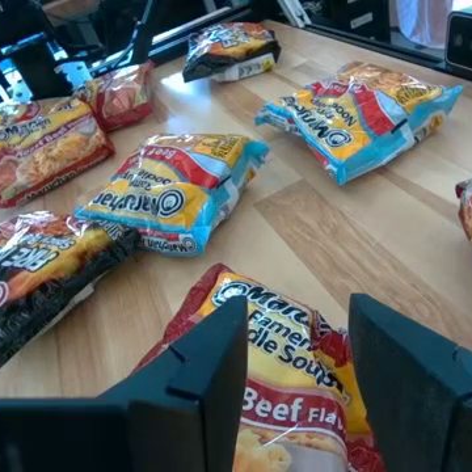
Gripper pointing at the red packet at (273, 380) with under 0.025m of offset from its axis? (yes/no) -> no
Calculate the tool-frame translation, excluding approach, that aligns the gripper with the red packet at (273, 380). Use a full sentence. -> In the tool frame, pointing the fingers straight at the red packet at (273, 380) calls for a shift of 0.3cm left and 6.2cm down.
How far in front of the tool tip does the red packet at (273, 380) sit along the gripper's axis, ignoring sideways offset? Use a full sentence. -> In the gripper's forward direction, the gap from the tips to the red packet at (273, 380) measures 5.2cm.
